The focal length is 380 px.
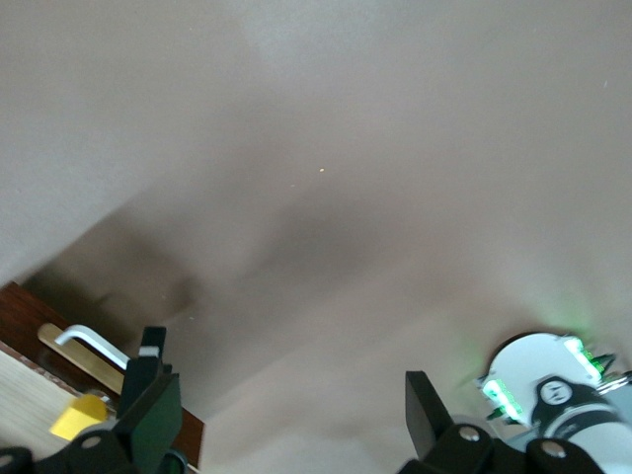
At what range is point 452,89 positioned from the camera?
1.601 ft

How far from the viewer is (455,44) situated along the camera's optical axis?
465mm

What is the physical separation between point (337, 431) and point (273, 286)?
358 mm

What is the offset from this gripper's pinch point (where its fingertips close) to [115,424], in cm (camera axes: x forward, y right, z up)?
(-4.9, -5.1, 0.3)

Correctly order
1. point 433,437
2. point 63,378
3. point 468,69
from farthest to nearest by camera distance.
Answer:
point 468,69 > point 63,378 > point 433,437

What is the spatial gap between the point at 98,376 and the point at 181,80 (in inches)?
14.58

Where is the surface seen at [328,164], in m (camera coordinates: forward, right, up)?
(0.518, 0.013, 0.100)

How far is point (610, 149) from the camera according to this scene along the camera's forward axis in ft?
1.773

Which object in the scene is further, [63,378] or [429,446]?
[63,378]

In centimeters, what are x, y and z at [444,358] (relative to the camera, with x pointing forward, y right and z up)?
(68.9, 22.9, -21.8)

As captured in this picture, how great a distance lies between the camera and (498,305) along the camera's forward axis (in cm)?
64.6

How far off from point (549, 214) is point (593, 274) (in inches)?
6.12

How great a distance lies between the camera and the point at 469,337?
0.672 m

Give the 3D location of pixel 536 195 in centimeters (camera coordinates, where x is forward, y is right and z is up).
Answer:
(56.2, 32.3, 6.4)

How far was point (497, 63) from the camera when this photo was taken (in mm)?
479

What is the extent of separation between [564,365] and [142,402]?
693mm

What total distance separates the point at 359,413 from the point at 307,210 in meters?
0.432

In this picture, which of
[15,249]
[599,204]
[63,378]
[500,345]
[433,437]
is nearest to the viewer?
[433,437]

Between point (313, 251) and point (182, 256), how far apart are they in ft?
0.632

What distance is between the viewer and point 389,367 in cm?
68.8

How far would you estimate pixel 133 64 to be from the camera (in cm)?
44.6

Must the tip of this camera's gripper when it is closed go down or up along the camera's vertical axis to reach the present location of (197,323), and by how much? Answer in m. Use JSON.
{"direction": "down", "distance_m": 0.076}

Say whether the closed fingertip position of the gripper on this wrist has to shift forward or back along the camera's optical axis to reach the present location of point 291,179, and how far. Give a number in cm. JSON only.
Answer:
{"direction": "forward", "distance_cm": 35.9}

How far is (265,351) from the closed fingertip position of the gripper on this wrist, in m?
0.508

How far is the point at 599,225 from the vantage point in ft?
1.948

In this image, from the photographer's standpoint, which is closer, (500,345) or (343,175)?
(343,175)

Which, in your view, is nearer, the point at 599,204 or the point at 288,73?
the point at 288,73
